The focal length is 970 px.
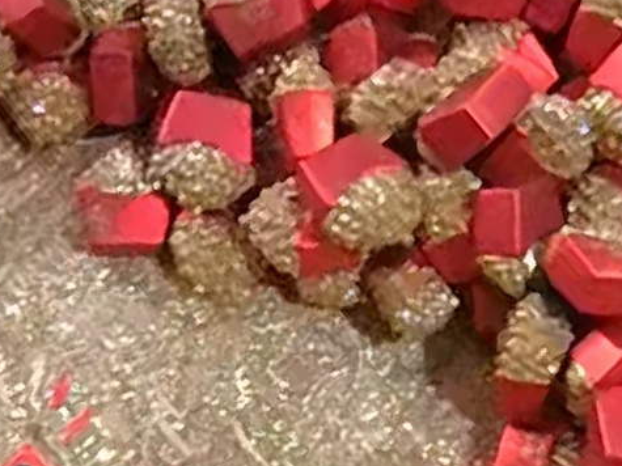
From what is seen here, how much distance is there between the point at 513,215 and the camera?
2.147ft

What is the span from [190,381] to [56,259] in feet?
0.47

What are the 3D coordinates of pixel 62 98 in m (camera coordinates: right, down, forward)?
(-0.192, -0.103, 0.762)

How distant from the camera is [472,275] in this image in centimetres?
70.4

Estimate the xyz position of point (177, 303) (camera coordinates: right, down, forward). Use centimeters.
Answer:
(-10.0, 5.3, 72.3)

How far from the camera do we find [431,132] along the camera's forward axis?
0.66m

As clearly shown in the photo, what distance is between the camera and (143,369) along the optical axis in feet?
2.31

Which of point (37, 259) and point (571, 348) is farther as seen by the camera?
point (37, 259)

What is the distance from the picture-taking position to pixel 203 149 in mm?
691

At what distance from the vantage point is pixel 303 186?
0.67 meters

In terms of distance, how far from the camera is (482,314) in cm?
70.4

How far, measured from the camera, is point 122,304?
28.50 inches

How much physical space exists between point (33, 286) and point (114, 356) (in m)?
0.09

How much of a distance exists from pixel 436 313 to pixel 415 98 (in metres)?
0.16

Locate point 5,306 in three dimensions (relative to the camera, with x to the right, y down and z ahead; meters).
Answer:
(-0.226, 0.056, 0.720)

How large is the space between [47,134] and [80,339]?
16.9 cm

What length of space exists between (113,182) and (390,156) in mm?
205

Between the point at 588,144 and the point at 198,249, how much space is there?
11.62 inches

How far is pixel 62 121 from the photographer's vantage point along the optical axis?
2.516 feet
